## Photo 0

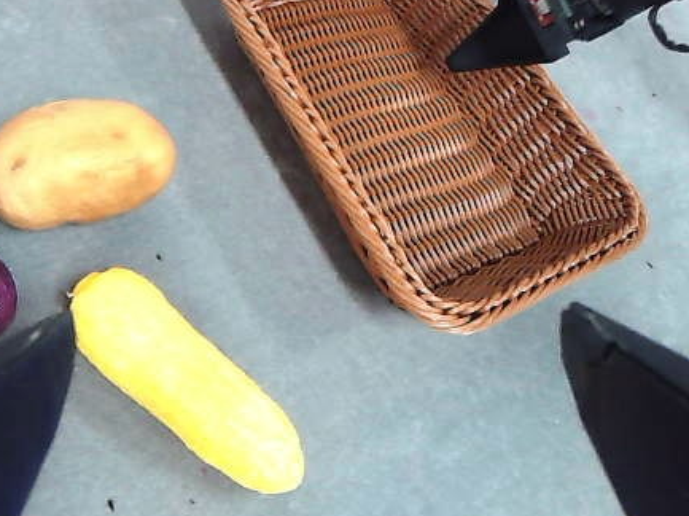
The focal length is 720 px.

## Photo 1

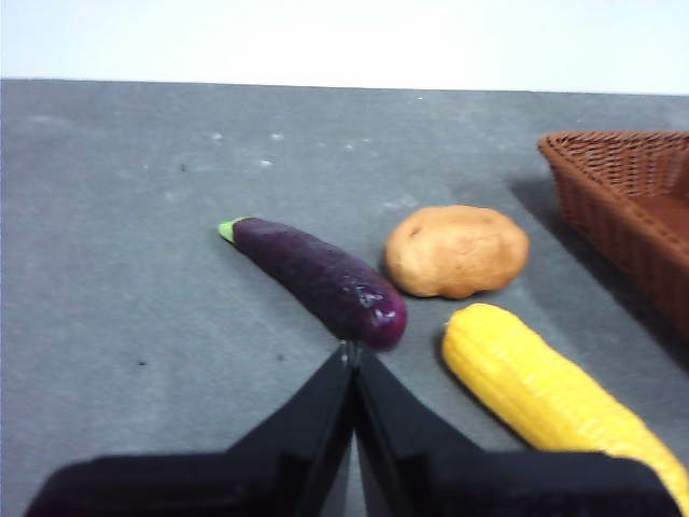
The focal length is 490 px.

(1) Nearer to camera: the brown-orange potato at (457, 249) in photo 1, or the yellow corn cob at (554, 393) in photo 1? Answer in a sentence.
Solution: In the depth comparison of the brown-orange potato at (457, 249) in photo 1 and the yellow corn cob at (554, 393) in photo 1, the closer one is the yellow corn cob.
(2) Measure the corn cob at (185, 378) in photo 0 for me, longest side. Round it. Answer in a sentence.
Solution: End to end, the corn cob at (185, 378) in photo 0 spans about 14 centimeters.
